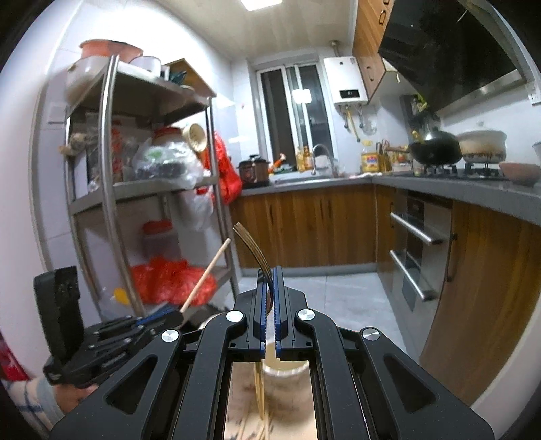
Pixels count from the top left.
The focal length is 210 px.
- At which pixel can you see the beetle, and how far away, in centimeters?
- Not in the image
